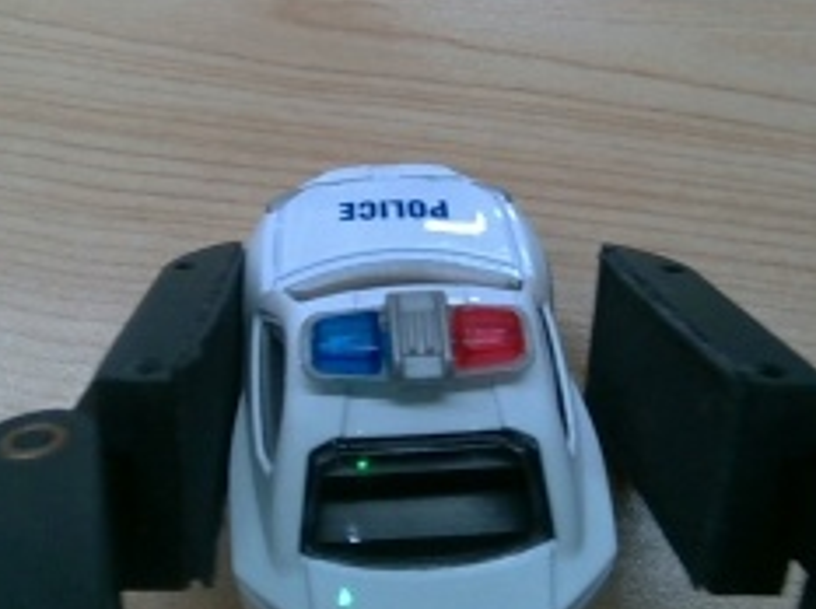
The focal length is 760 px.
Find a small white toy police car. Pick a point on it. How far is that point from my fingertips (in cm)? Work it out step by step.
Where the fingertips would meet: at (416, 306), depth ≈ 11.2 cm
Small white toy police car: at (422, 516), depth ≈ 7.4 cm
Ahead = object depth − fingertip depth = 7.4 − 11.2 = -3.8 cm
Right of the fingertips ≈ -0.2 cm
Down from the fingertips ≈ 1.8 cm
Distance = √(ahead² + right² + down²) = √((-3.8)² + (-0.2)² + 1.8²) = 4.2 cm
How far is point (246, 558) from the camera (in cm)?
7.6
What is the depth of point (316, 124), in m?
0.13
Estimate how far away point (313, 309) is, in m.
0.08
